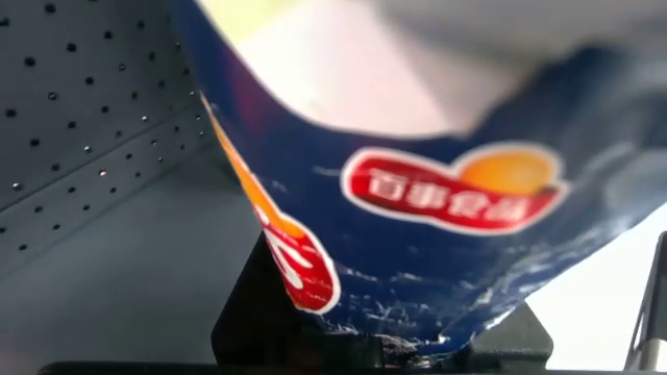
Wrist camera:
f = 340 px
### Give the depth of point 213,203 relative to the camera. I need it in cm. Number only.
32.8

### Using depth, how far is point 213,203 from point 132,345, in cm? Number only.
13.3

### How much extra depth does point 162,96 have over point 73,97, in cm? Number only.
5.8

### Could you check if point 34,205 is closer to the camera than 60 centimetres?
Yes

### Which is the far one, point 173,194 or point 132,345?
point 173,194

